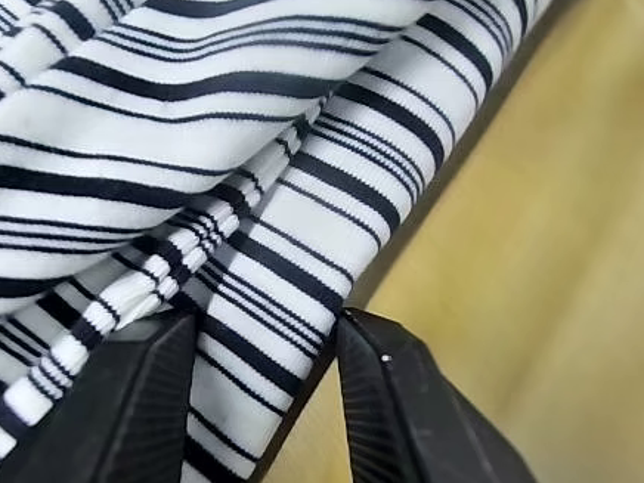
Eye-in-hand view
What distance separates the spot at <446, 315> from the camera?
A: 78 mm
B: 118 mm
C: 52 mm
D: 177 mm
B
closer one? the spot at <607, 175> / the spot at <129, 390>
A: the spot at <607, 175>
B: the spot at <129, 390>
B
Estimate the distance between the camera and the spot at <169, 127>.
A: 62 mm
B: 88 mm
B
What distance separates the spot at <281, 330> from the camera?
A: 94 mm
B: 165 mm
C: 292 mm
A
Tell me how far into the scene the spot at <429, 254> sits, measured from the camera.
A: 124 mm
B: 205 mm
A
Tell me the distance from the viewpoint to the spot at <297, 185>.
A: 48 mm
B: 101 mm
B
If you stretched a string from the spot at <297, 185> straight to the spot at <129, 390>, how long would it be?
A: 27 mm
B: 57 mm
B
